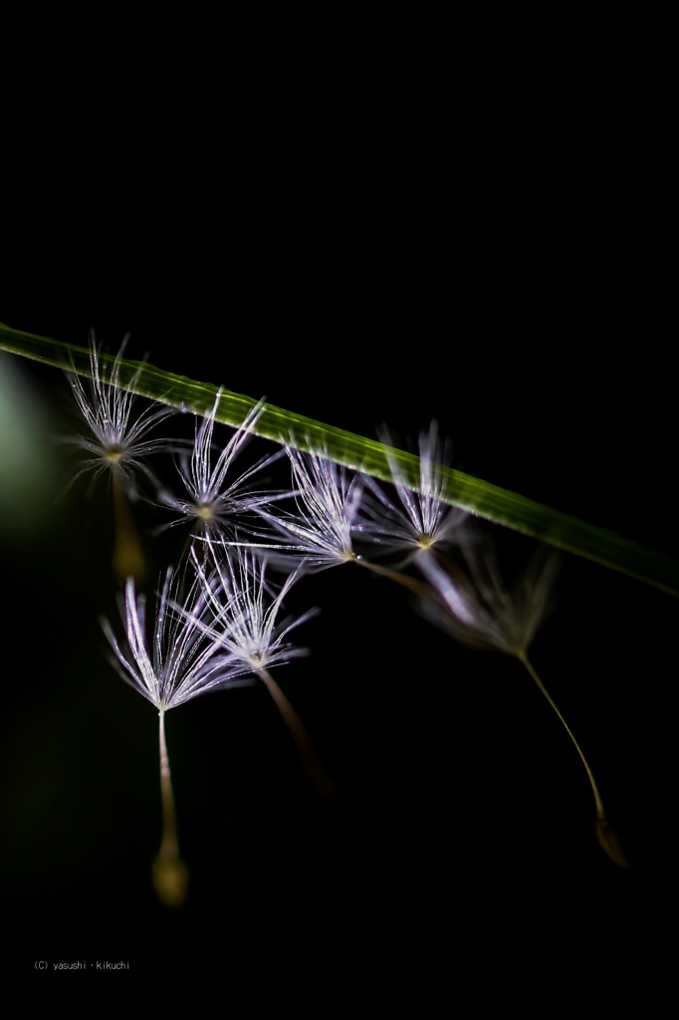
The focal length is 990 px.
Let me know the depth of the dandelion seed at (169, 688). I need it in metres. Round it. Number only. 0.04
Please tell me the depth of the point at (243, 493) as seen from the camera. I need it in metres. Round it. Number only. 0.04
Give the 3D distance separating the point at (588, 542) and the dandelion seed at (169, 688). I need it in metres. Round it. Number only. 0.02
